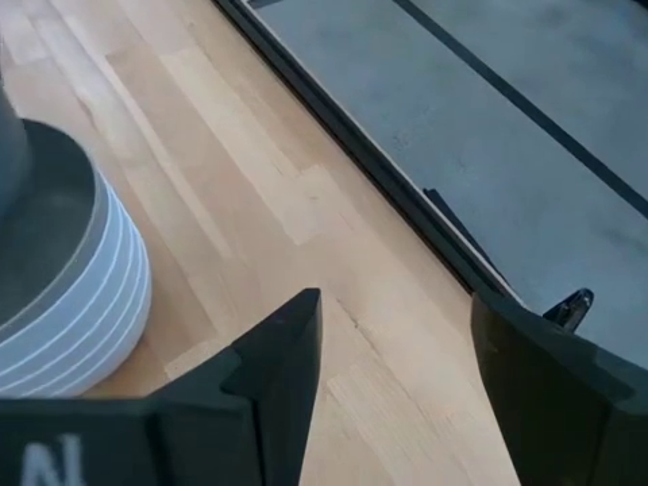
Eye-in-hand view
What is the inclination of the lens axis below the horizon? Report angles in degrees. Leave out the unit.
62
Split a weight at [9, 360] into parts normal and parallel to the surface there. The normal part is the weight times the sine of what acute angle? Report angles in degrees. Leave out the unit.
10
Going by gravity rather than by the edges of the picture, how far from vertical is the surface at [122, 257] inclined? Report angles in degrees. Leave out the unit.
4
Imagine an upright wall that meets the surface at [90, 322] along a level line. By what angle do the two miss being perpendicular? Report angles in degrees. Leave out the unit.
82
